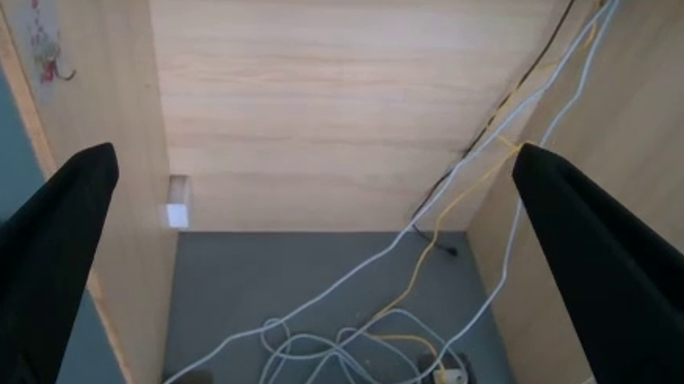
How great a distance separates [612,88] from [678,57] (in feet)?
0.398

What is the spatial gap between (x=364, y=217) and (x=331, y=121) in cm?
34.1

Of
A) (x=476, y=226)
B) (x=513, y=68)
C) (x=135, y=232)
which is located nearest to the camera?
(x=135, y=232)

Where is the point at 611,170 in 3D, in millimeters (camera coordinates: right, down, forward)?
(453, -36, 959)

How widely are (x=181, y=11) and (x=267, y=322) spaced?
2.278 feet

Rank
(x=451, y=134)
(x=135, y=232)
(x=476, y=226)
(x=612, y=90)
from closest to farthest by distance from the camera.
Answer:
(x=135, y=232), (x=612, y=90), (x=451, y=134), (x=476, y=226)

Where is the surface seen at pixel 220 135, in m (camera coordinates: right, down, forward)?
(-0.251, -0.112, 1.075)

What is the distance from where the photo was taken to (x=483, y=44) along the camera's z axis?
101.1cm

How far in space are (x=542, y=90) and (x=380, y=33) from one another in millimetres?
363

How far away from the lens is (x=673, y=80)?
840mm

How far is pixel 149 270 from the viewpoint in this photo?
0.895 meters

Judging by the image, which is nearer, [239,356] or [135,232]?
[135,232]

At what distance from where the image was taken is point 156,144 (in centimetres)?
93.4

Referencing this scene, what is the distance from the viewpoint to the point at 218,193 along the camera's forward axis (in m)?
1.205

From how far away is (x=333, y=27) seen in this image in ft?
3.059

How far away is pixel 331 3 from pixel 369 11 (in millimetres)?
69

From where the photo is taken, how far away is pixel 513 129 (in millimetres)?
1180

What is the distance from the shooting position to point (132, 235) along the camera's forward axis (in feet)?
2.403

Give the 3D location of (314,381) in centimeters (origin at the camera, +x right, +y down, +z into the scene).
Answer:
(-6.1, 41.1, 114.5)

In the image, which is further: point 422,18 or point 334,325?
point 334,325

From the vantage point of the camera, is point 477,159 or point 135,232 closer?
point 135,232

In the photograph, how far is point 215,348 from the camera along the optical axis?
113.6cm

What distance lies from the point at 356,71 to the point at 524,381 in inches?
29.83
